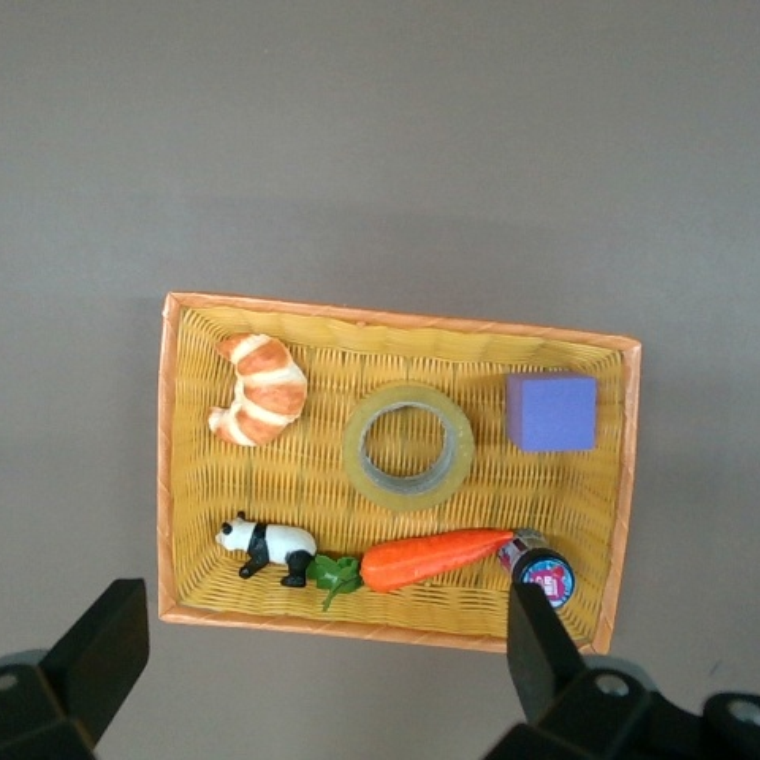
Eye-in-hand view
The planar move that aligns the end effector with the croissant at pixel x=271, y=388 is 7.0cm to the left and 3.0cm up.
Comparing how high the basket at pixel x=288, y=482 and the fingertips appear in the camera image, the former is higher.
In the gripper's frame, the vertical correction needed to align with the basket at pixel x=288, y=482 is 6.3cm down.
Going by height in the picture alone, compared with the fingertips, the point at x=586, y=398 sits higher.
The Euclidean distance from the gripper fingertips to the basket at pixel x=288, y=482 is 41.8cm.
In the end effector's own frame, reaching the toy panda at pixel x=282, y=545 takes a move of 6.5cm to the left, 11.4cm down and 37.9cm forward.
